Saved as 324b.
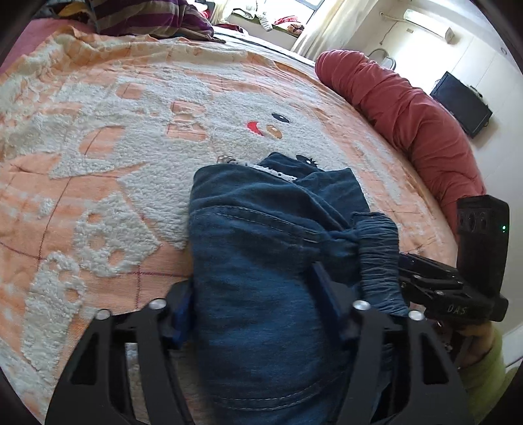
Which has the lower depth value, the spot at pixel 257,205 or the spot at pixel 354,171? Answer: spot at pixel 257,205
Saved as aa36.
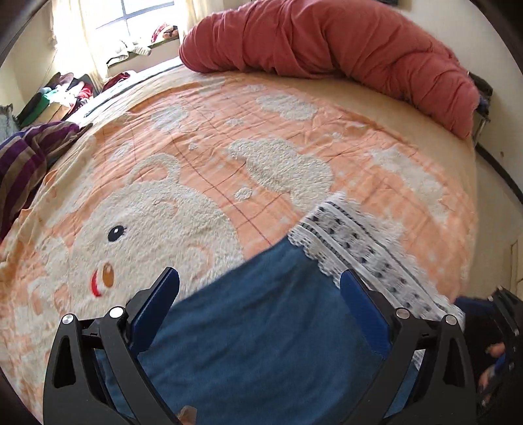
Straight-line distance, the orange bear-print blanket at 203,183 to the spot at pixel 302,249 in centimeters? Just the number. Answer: 16.0
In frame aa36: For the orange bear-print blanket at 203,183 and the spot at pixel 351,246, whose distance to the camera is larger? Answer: orange bear-print blanket at 203,183
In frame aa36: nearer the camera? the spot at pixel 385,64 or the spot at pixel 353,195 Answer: spot at pixel 353,195
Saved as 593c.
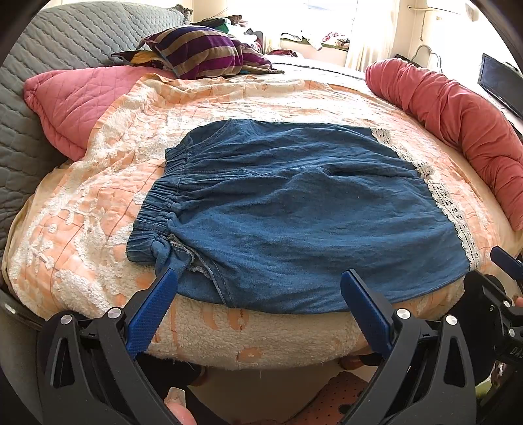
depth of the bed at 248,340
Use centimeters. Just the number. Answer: 15.9
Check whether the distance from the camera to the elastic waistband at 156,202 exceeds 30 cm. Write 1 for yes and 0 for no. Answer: 0
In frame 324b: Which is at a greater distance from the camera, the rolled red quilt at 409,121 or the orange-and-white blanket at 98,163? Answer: rolled red quilt
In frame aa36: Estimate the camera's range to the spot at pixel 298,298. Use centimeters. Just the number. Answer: 14.6
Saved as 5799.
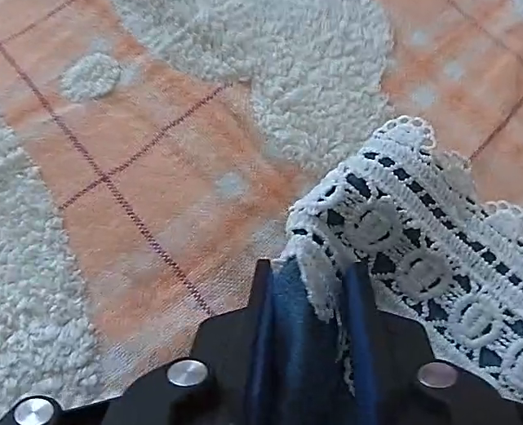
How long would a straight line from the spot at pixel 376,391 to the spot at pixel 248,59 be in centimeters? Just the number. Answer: 12.7
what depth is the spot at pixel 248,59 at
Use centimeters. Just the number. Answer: 16.9
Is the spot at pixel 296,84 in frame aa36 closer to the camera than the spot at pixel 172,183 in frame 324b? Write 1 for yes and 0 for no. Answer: 0
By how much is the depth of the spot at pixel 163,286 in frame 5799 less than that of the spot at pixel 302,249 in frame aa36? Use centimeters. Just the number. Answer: 3.3
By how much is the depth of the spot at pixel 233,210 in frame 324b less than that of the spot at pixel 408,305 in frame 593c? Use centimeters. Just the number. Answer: 6.3
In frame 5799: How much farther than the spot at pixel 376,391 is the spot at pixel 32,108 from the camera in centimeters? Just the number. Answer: 7.6
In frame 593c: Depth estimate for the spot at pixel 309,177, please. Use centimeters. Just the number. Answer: 24.0
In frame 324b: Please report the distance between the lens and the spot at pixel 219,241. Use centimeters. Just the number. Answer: 9.9
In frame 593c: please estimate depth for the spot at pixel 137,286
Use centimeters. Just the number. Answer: 16.0
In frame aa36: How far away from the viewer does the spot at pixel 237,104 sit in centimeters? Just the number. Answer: 39.4
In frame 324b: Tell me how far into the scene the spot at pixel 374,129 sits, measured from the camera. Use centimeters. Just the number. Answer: 64.6
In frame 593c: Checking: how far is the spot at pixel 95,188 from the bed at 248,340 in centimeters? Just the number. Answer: 30.9
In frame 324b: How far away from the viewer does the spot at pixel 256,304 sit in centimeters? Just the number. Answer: 8.8
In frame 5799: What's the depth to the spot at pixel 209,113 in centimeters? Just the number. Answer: 15.9
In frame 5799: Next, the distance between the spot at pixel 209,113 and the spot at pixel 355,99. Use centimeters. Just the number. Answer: 5.1
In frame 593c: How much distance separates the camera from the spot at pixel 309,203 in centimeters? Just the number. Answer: 23.2
